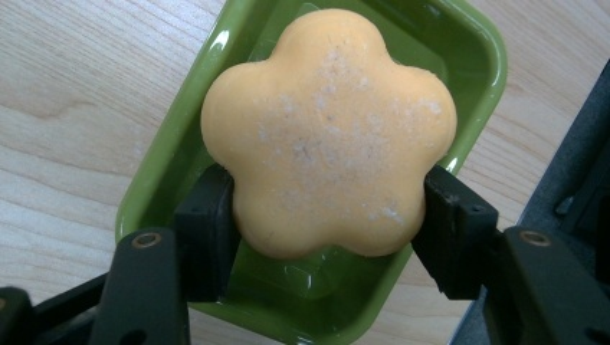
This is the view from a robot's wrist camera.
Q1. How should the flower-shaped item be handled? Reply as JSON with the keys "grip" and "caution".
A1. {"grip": "hold it gently by opposite sides", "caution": "avoid squeezing hard, as it could slip or get dented"}

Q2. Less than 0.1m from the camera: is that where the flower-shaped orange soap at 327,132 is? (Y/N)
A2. Y

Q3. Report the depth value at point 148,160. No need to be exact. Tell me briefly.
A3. The depth is 0.09m.

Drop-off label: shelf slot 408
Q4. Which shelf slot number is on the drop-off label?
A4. Slot 408

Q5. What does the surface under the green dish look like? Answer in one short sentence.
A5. It has a pale wood-grain pattern.

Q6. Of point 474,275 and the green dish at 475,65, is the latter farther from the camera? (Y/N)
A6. Y

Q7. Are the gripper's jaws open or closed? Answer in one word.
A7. Open

